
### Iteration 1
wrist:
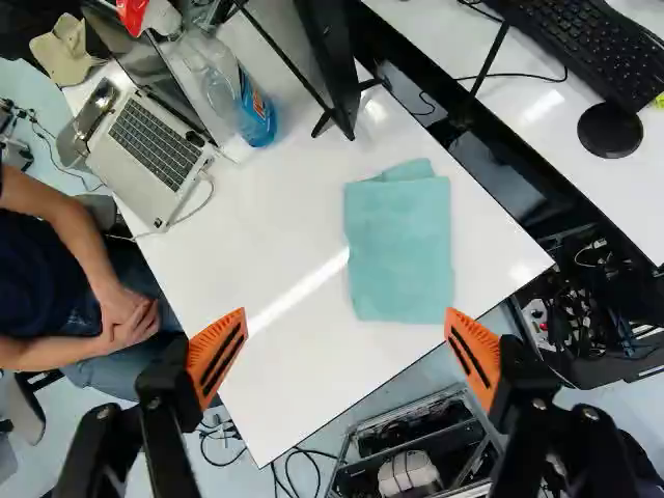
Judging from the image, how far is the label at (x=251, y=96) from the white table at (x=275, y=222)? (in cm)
21.6 centimetres
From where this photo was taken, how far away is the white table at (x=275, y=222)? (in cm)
48.2 centimetres

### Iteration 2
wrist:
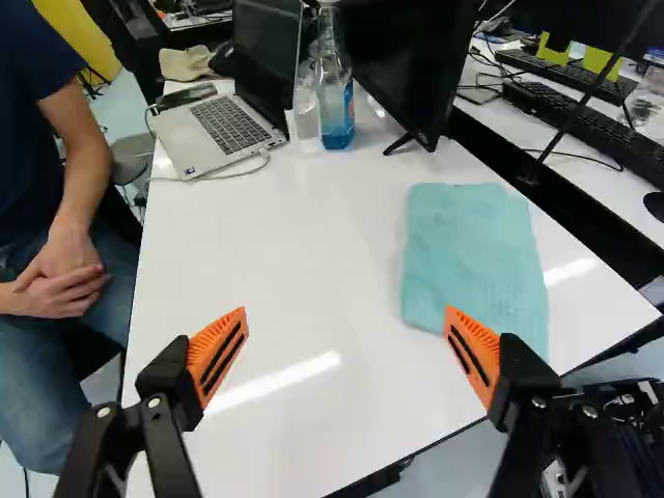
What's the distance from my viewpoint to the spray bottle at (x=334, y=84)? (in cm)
42.8 centimetres
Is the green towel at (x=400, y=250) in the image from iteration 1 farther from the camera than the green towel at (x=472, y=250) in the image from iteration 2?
yes
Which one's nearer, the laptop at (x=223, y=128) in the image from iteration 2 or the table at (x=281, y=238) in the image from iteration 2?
the table

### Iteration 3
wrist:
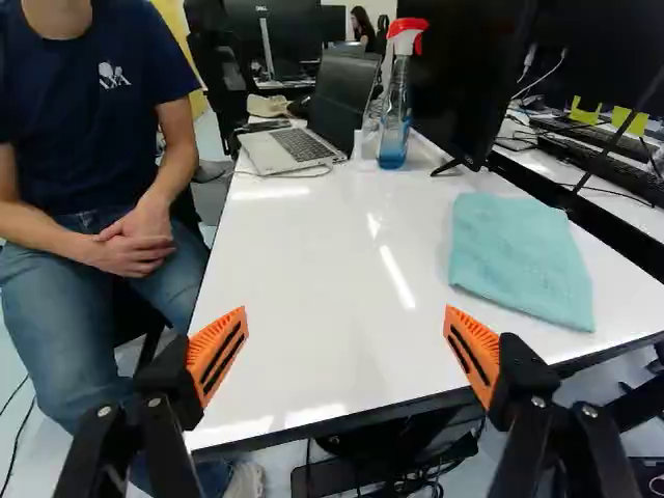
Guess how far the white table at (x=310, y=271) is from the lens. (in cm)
33.5 centimetres
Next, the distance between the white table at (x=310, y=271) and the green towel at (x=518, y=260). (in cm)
27.7 centimetres
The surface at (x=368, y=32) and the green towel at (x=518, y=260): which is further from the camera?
the surface at (x=368, y=32)
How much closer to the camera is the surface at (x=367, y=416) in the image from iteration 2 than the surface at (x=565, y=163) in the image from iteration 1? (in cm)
13.8 centimetres
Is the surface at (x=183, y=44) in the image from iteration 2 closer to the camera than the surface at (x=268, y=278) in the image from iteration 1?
no
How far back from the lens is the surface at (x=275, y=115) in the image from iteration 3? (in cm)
96.1 centimetres
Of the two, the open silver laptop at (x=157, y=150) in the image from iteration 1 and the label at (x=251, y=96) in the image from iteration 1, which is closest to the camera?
the label
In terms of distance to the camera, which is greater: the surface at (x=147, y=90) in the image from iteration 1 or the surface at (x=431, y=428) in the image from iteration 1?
the surface at (x=431, y=428) in the image from iteration 1
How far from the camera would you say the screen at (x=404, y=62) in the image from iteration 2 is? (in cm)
42.4 centimetres
